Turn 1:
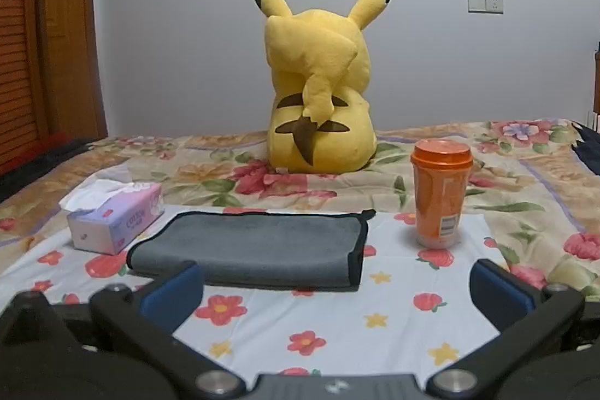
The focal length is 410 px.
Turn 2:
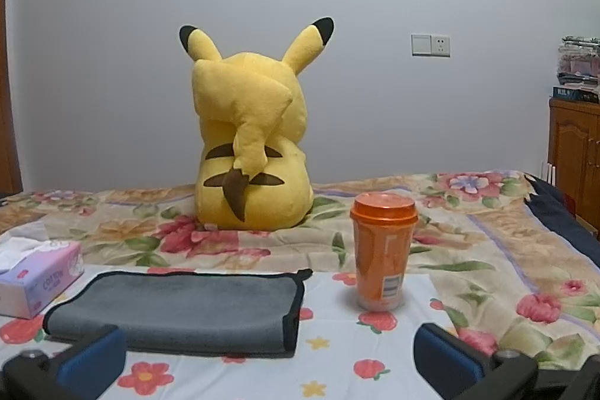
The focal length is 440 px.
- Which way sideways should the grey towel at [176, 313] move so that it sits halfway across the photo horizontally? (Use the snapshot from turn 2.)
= right
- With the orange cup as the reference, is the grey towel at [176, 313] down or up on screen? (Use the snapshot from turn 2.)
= down
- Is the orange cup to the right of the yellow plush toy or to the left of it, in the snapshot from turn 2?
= right
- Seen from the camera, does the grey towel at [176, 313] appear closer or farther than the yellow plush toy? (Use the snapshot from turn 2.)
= closer
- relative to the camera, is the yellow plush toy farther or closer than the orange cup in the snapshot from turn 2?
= farther
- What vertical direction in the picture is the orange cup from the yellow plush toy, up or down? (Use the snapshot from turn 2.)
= down
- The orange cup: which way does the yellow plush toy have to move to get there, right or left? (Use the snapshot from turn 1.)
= right
